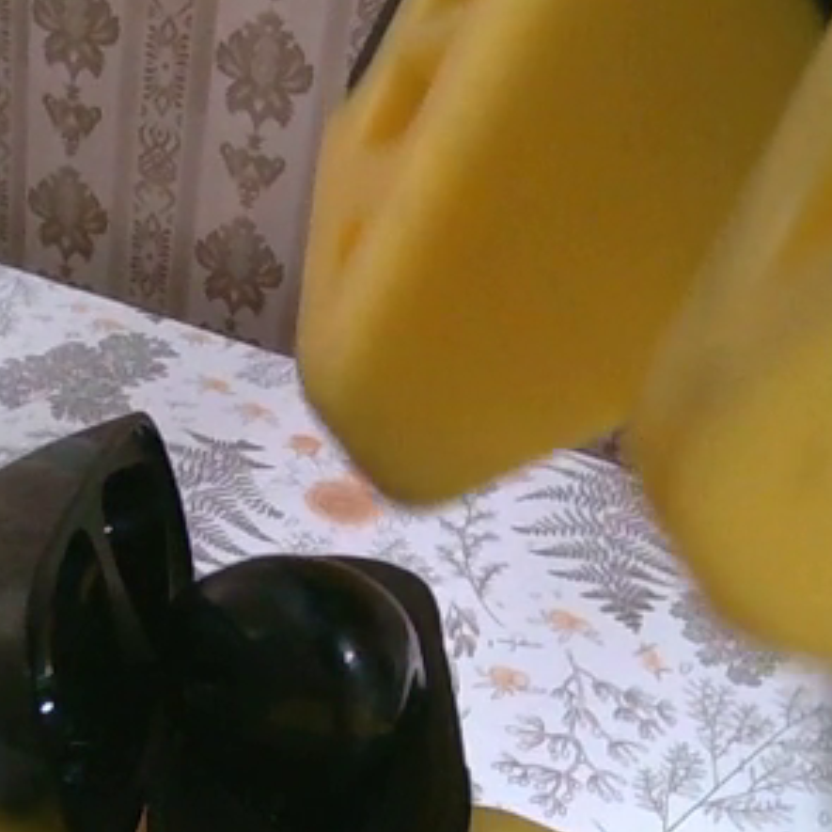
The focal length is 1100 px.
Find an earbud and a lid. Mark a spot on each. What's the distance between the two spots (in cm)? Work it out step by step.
Earbud: at (303, 669), depth ≈ 7.6 cm
Lid: at (29, 604), depth ≈ 7.5 cm
Offset in the image plane ≈ 1.9 cm
Depth offset = 7.6 - 7.5 = 0.1 cm
Distance = √(offset in the image plane² + depth offset²) = √(1.9² + 0.1²) = 1.9 cm
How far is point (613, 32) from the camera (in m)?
0.082
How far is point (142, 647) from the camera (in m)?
0.088
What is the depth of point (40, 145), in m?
0.797
